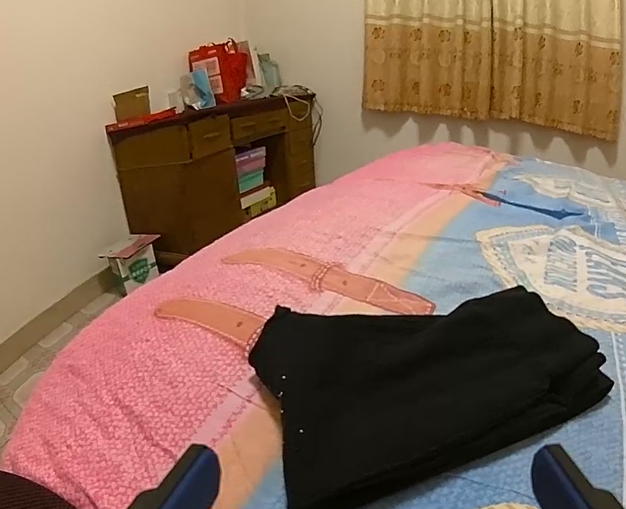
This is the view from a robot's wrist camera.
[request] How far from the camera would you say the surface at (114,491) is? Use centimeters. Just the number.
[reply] 23.7
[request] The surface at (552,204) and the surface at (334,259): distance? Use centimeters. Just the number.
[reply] 57.6
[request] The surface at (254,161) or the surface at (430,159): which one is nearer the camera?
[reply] surface at (430,159)
